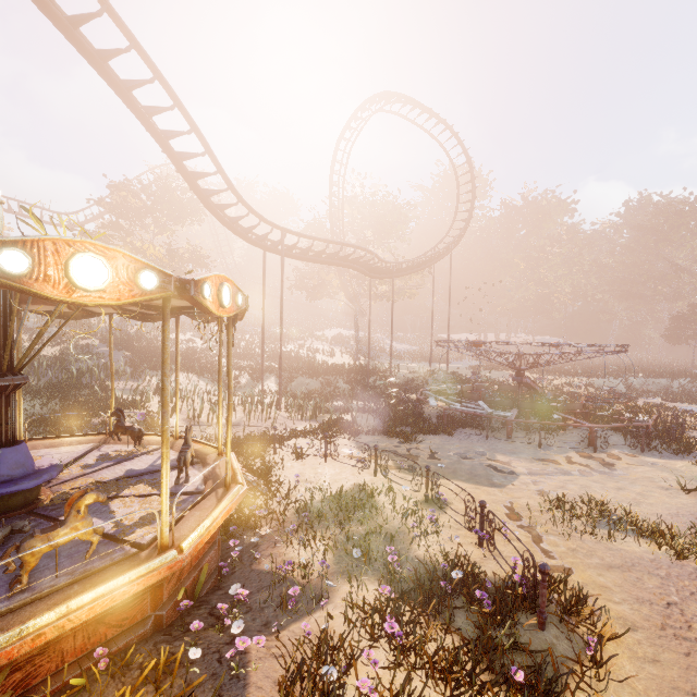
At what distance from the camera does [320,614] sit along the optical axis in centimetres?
567

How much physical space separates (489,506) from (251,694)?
6.81m

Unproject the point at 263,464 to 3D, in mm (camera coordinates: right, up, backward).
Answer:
(-2643, -3586, -10773)

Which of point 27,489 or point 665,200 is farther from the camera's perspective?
point 665,200

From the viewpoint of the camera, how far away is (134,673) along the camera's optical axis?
409 cm

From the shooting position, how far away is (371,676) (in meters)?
4.39

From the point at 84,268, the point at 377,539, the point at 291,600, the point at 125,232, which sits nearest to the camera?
the point at 84,268

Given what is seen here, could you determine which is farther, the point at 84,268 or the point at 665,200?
the point at 665,200

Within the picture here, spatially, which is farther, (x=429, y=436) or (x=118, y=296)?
(x=429, y=436)

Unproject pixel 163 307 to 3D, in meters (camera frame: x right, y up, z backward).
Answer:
(-2.39, 0.53, -4.51)

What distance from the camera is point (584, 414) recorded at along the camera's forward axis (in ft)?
61.5

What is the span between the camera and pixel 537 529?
7910 mm

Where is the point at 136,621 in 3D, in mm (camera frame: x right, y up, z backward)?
(-2740, -3529, -4508)

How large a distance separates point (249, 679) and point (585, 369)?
148 feet

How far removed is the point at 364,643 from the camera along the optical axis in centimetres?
497

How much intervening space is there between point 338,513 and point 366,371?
2213 centimetres

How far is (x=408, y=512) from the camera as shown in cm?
853

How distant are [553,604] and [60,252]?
8.26 m

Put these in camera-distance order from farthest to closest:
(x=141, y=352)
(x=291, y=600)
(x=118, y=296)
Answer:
(x=141, y=352) → (x=291, y=600) → (x=118, y=296)

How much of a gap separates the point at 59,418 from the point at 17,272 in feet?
46.6

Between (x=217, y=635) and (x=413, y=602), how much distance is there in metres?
2.98

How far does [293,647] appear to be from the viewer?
4625 millimetres

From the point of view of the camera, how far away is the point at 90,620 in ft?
13.0
